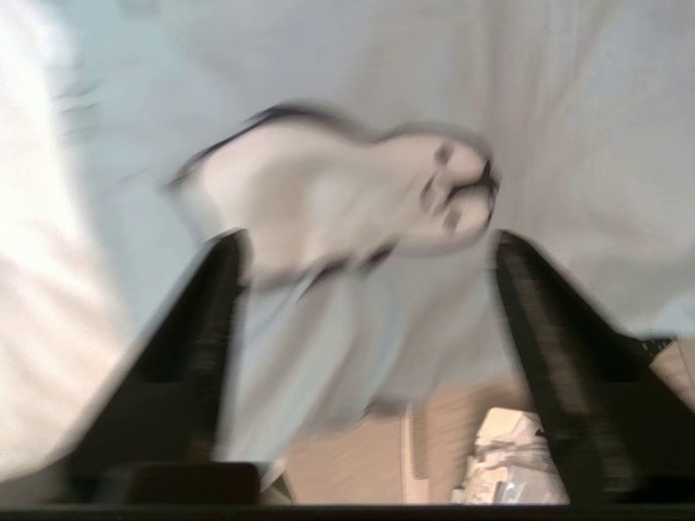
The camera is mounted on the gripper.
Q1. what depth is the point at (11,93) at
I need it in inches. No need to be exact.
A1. Approximately 14 inches

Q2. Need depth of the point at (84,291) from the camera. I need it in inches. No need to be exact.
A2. Approximately 14 inches

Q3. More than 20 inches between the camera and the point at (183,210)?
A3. No

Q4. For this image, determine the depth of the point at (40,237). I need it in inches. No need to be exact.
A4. Approximately 14 inches

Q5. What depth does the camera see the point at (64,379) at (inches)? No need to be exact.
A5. Approximately 14 inches

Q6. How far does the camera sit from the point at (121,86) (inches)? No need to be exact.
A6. Approximately 13 inches

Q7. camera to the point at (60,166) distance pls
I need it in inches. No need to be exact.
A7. Approximately 14 inches

